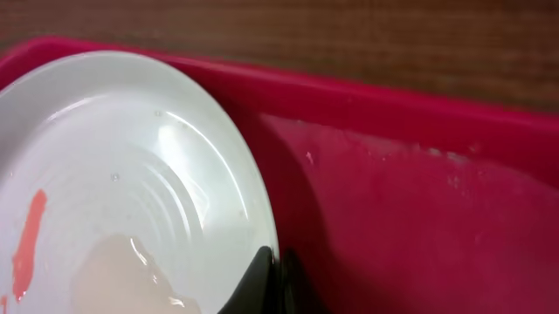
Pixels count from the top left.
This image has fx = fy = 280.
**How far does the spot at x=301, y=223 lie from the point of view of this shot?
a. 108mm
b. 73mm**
a. 108mm

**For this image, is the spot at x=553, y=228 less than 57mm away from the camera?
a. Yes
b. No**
b. No

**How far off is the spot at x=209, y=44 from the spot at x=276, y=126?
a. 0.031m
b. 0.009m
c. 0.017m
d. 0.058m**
d. 0.058m

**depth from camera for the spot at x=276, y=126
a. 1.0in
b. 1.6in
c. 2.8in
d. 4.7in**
d. 4.7in

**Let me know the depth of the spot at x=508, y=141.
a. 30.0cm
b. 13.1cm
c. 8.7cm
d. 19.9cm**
c. 8.7cm

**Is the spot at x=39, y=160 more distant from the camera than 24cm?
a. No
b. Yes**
a. No

